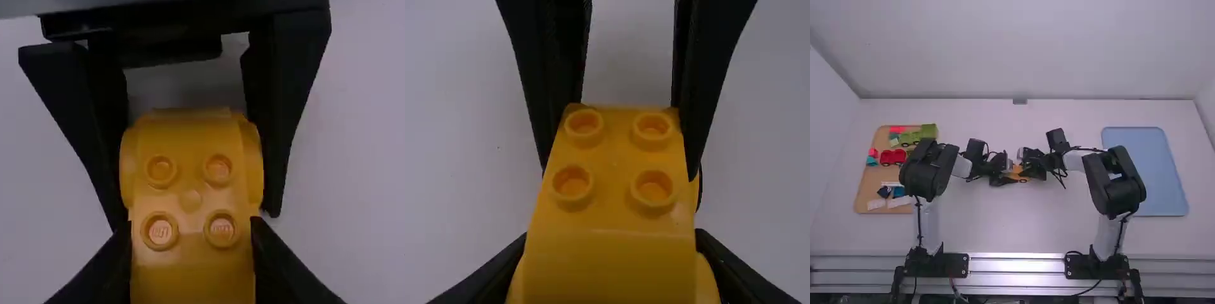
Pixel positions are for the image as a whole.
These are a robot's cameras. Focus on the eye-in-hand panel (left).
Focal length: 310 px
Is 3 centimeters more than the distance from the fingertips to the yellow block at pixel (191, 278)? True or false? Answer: True
